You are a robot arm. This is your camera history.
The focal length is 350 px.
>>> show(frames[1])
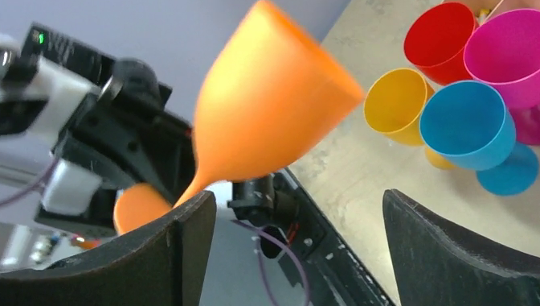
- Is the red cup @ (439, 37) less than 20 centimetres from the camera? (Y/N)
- N.
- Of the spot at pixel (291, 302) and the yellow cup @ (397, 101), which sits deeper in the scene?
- The spot at pixel (291, 302).
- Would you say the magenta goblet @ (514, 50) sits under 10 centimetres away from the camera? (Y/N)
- N.
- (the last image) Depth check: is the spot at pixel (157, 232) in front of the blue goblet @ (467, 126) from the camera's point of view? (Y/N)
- Y.
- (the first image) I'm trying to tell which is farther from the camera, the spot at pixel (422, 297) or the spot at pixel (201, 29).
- The spot at pixel (201, 29).
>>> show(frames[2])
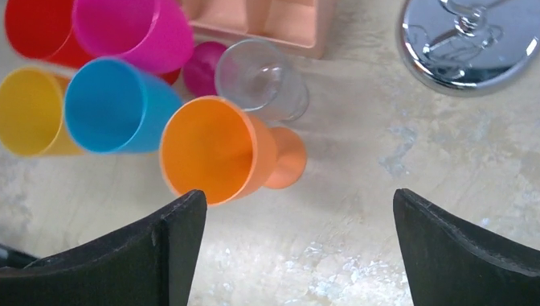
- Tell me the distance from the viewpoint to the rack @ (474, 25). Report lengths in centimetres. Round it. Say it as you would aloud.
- Thirty-four centimetres.
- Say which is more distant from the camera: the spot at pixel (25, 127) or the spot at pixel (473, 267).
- The spot at pixel (25, 127).
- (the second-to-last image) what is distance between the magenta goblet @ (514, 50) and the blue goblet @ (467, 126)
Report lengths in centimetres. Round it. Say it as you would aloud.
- Nine centimetres.
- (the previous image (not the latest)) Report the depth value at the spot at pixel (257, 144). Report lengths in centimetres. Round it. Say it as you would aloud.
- Nineteen centimetres.
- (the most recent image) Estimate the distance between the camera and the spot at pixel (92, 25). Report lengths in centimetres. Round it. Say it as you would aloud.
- Thirty-three centimetres.
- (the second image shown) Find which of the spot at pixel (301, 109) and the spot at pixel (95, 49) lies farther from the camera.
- The spot at pixel (301, 109).
